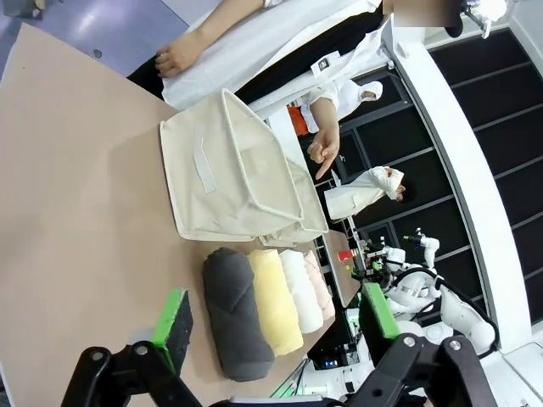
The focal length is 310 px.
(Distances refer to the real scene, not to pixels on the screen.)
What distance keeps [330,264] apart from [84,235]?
2041 millimetres

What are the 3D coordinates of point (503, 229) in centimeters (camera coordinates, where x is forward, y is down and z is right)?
(320.6, 27.3, 302.1)

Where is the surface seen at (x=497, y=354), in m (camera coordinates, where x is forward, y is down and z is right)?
(2.845, 1.859, 2.883)

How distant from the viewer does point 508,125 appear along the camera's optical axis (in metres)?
3.218

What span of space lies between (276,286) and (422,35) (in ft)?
14.622

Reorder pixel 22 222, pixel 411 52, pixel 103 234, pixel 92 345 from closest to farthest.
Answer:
pixel 22 222, pixel 92 345, pixel 103 234, pixel 411 52

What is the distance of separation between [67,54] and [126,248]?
0.960 ft

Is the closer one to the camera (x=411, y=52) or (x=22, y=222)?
(x=22, y=222)

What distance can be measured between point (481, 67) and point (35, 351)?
16.511 ft

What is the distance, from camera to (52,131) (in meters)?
0.290

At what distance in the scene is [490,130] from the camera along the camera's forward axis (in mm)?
3327

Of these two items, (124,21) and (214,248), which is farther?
(124,21)

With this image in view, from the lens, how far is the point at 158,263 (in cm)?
39.9

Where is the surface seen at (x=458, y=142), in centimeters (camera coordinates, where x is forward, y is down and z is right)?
(351.0, -87.2, 248.3)

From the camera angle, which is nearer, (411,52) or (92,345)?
(92,345)

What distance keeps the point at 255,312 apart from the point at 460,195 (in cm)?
400.2

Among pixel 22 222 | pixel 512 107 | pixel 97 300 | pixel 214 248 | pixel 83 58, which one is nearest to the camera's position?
pixel 22 222

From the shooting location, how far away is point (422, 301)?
110.6cm

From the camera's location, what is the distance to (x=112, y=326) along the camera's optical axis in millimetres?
288

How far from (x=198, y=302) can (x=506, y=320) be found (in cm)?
427.4

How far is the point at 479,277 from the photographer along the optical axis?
3505mm

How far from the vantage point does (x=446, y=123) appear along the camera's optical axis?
3.579m

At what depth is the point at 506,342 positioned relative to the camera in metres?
2.898
